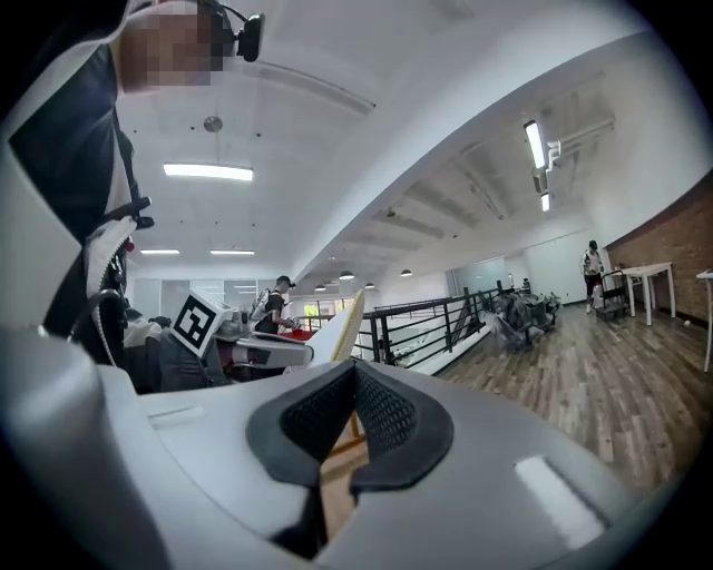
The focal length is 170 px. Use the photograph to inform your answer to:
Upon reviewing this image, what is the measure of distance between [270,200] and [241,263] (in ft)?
8.73

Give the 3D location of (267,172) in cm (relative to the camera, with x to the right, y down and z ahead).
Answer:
(-170.4, -198.7, 263.5)

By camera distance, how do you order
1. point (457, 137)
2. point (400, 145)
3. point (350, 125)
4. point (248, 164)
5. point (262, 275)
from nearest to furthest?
1. point (457, 137)
2. point (400, 145)
3. point (350, 125)
4. point (248, 164)
5. point (262, 275)

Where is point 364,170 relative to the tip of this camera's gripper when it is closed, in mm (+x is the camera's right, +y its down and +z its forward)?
(89, -1346, 1730)

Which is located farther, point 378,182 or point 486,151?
point 486,151

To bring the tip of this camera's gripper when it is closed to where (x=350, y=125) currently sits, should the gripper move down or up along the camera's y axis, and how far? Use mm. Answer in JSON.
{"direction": "up", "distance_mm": 2308}

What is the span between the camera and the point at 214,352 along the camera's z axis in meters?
0.16

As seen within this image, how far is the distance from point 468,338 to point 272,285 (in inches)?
227.98

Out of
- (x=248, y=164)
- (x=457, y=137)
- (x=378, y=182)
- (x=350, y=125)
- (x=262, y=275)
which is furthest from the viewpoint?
(x=262, y=275)

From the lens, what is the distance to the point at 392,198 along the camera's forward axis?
166.2 cm

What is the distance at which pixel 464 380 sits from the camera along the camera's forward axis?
166.7 cm

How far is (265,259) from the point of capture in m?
5.30

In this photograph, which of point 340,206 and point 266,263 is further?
point 266,263

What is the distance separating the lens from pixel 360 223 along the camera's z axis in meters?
2.14

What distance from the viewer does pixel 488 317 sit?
223.1cm

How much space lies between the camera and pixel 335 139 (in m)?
2.21

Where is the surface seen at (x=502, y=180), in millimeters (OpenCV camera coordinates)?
(3396, -2254, 2856)

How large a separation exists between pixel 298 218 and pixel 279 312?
3136 mm

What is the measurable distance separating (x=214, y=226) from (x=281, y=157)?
3.28 m

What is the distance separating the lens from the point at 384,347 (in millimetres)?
1815

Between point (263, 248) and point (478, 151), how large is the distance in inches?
250.87

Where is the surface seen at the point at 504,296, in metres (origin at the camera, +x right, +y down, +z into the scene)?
(3.790, 0.515, 3.517)

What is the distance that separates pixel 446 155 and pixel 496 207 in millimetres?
4595

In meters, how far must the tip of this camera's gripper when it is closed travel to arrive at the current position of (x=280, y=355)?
0.14

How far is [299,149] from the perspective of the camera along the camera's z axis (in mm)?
2301

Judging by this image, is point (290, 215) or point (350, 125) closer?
point (350, 125)

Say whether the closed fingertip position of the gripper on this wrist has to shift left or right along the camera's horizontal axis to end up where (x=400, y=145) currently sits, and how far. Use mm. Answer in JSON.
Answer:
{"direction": "right", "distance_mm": 409}
